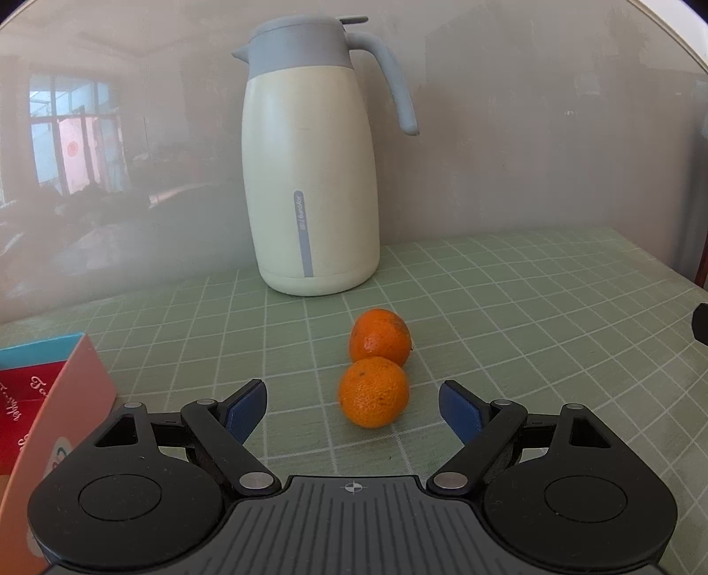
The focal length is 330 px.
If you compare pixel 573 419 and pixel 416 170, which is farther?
pixel 416 170

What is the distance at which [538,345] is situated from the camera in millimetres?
224

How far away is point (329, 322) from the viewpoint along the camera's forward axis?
0.273 metres

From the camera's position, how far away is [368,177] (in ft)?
0.939

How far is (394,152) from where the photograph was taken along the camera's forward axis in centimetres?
37.6

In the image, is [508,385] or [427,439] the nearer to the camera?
[427,439]

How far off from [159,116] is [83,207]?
0.164 meters

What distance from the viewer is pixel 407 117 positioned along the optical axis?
0.853 ft

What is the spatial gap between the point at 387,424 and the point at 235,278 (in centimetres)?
26.7

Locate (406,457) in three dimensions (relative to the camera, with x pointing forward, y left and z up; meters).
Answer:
(0.159, -0.028, -0.079)

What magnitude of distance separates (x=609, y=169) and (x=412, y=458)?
618 millimetres

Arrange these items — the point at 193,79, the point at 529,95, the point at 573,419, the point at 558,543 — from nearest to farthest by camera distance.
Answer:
the point at 558,543, the point at 573,419, the point at 193,79, the point at 529,95

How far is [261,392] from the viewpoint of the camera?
12.4 centimetres

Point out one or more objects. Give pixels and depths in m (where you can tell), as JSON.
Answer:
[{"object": "tall cream jug", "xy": [310, 177], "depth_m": 0.256}, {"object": "table", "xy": [531, 310], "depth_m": 0.265}, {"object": "open box", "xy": [62, 398]}]

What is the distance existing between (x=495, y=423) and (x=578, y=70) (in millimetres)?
592

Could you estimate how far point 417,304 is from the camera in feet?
0.937

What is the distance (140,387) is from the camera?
21.3 centimetres

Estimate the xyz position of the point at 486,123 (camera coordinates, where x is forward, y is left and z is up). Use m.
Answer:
(0.374, -0.182, 0.248)
